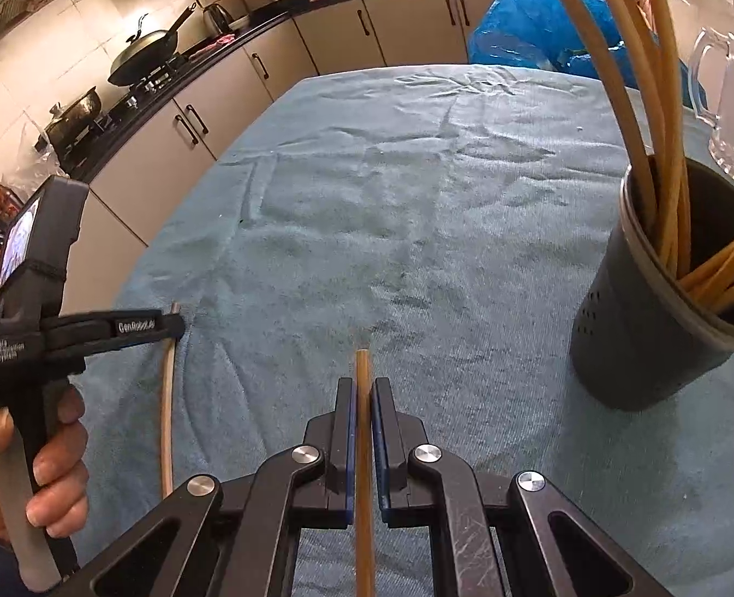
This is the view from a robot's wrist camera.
**How far away does the point at [111, 373] sit from the point where this was shot (centimetres)? Reply in plain English.**
It's 24.2cm away.

**How far away does the point at [260, 165] sit from the point where this was shot (centimetres)? Reply in plain English.**
It's 34.0cm away.

**How far away does the point at [147, 454] sit from the point where this was shot (centimetres)? Reply in plain English.**
It's 19.0cm away.

**How far away does the point at [447, 129] sit from the point where this was shot (centimetres)? Reply in plain English.**
It's 28.2cm away.

**How far away does the point at [230, 205] sit from the point where this was shot (centimetres)? Reply in plain English.**
It's 31.5cm away.

